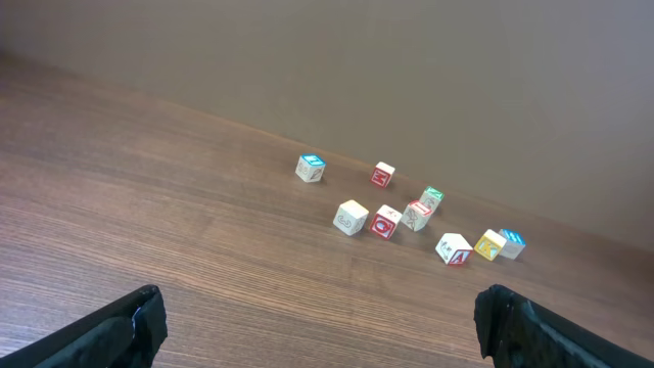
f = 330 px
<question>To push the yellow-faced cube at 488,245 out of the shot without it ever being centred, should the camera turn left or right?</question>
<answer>left</answer>
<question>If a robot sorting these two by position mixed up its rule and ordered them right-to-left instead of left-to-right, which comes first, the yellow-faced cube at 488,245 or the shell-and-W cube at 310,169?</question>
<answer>the yellow-faced cube</answer>
